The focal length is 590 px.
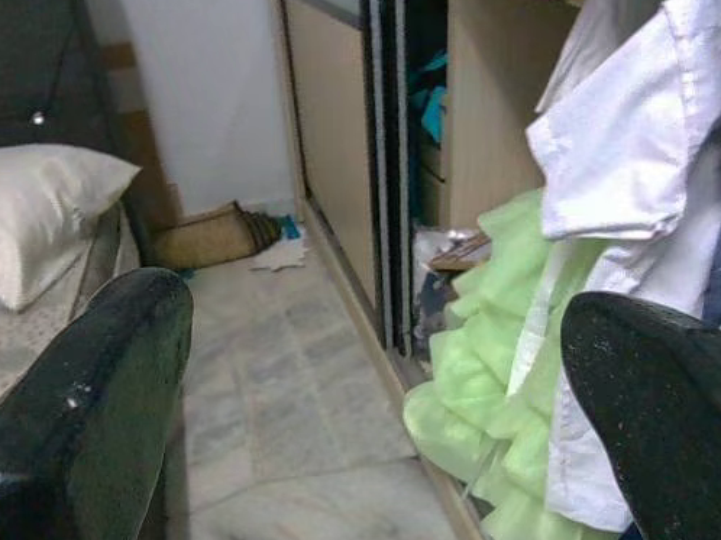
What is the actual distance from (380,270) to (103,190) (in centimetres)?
54.4

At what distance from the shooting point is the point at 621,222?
1.574ft

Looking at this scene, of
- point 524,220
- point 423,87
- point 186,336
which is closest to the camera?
point 186,336

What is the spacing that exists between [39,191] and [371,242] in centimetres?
59.3

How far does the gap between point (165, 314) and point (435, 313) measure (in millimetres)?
1075

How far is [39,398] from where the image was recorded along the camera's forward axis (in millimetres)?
62

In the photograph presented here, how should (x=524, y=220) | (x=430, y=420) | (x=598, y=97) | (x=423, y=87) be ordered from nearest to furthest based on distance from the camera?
(x=598, y=97) < (x=524, y=220) < (x=430, y=420) < (x=423, y=87)

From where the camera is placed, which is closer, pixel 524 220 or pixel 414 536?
pixel 524 220

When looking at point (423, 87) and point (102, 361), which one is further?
point (423, 87)

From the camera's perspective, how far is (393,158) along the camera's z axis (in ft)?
3.394

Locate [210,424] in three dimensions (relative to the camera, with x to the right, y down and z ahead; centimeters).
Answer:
(-30.7, 31.7, 119.7)

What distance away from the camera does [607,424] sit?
3.61 inches

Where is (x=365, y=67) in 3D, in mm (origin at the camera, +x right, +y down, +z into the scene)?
(8, -332, 964)

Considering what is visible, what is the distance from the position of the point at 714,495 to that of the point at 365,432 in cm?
112.6

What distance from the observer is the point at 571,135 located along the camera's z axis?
533 mm

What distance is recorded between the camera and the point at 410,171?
1080 millimetres

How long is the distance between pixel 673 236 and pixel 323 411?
2.780 ft

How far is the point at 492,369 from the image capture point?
0.763 metres

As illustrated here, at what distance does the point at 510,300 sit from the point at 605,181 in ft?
0.818

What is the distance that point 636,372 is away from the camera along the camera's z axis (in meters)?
0.082

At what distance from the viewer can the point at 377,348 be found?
1.299 m

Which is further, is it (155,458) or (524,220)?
(524,220)

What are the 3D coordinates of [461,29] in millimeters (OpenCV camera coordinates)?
(161, -386, 945)
